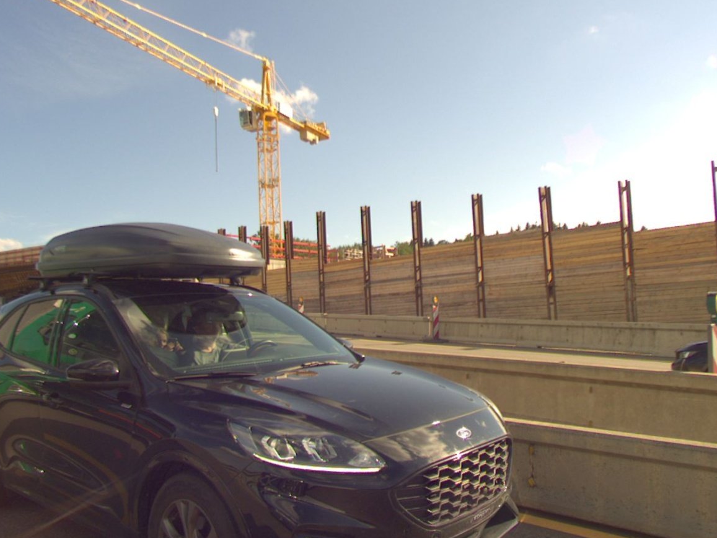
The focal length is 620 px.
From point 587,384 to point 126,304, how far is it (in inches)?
174

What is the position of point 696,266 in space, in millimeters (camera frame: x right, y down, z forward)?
(11823, -56, 22093)

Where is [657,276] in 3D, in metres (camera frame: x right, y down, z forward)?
(10.85, 0.28, 22.89)

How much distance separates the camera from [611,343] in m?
16.2

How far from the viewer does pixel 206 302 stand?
4.77m

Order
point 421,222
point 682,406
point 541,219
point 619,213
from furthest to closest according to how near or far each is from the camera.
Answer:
point 421,222
point 541,219
point 619,213
point 682,406

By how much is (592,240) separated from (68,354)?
23021 mm

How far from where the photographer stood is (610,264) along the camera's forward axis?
78.5 ft

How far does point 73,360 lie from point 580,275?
75.5ft

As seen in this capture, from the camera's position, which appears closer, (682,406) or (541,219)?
(682,406)

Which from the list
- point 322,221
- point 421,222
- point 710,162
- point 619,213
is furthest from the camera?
point 322,221

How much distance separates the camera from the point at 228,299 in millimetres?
4963

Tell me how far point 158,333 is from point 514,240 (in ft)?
75.6

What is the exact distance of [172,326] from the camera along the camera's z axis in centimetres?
491

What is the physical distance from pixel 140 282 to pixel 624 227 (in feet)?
73.5

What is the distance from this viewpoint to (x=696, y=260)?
2209cm

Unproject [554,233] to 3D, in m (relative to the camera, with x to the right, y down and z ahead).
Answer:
(7.87, -1.39, 25.31)

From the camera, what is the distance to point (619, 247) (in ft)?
78.0

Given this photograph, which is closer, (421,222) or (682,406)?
(682,406)

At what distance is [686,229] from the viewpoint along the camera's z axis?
73.4 ft

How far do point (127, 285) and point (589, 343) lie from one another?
14.6 m

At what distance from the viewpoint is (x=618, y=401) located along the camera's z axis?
591 cm

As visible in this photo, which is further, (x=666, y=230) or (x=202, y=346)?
(x=666, y=230)
